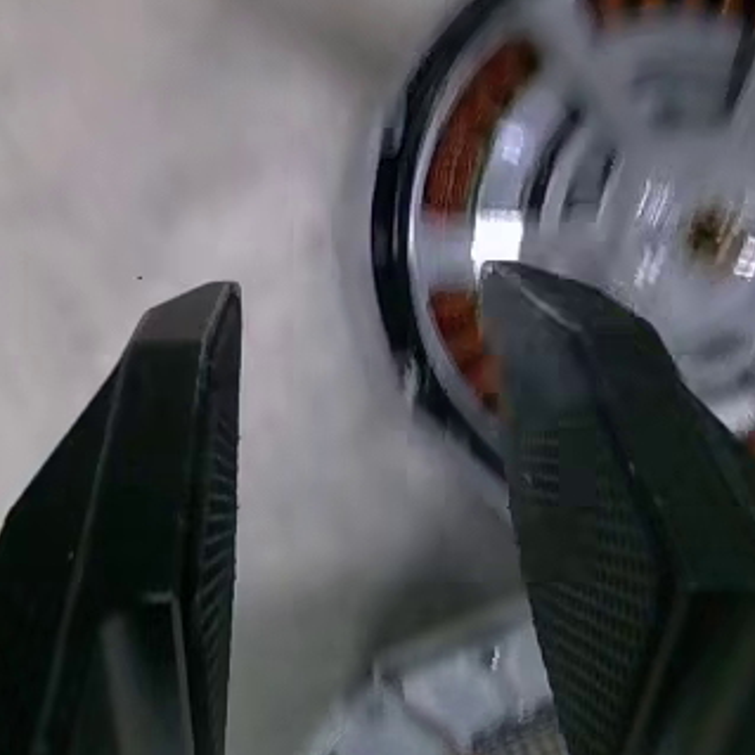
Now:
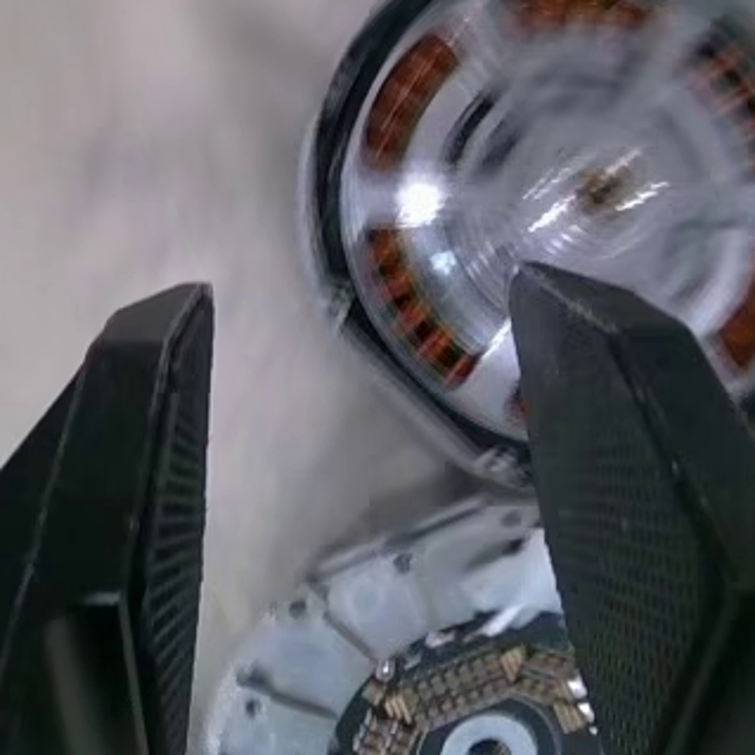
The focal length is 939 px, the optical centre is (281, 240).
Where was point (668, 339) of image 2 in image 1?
on the gripper
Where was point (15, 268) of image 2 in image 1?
[128, 86]
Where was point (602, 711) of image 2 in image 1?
on the gripper
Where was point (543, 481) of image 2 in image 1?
on the gripper
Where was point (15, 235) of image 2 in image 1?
[139, 49]
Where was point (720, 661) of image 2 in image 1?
on the gripper
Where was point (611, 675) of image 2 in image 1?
on the gripper
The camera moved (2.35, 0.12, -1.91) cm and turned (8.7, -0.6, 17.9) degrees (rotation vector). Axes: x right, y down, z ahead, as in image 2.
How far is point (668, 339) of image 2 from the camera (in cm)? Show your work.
Same point in image 1: it moves with the camera, so can't triangulate
Depth ≈ 7.6 cm
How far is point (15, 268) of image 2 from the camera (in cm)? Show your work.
Same point in image 1: (128, 86)
Lens distortion: small
With the camera's turn undone = (128, 86) rotated by (-8.7, 0.6, -17.9) degrees = (122, 280)
Shift in x = 122 - 15 = 107 px
Pixels from centre = 122 - 281 = -159 px
Depth = (focal length · move right - pixels from centre · move ahead) / shift = (939 · 2.35 - (-159) · (-1.91)) / 107 = (2206.65 - 303.69) / 107 = 1902.96 / 107 = 17.8 cm
